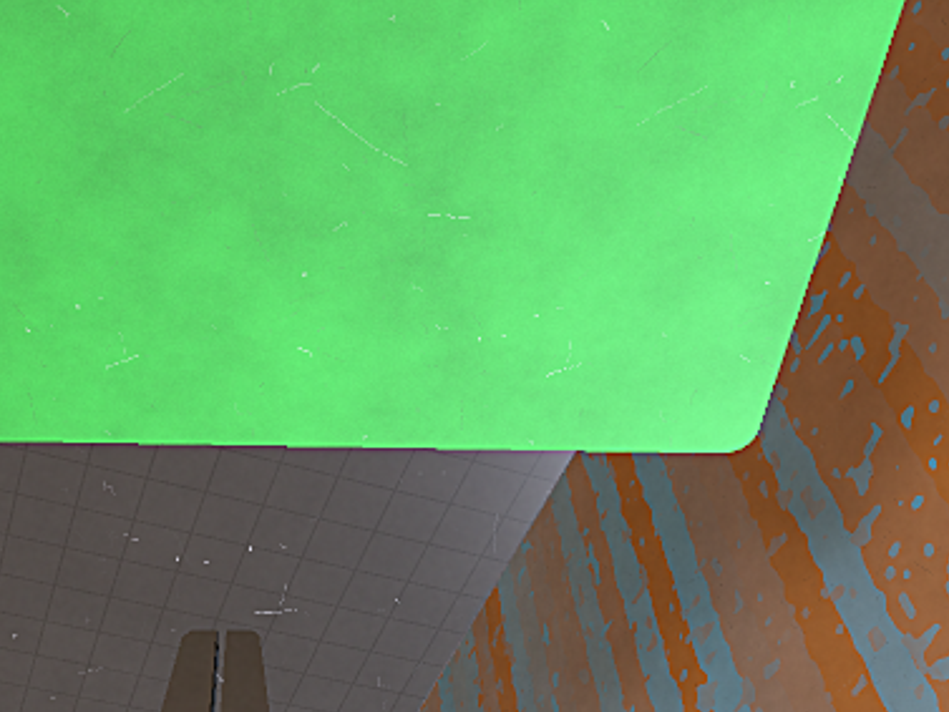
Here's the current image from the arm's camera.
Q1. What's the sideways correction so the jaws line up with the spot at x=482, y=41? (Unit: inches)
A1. right by 2.7 inches

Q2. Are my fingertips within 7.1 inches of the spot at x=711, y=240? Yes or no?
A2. no

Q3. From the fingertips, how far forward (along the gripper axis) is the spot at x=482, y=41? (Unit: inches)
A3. about 11.7 inches

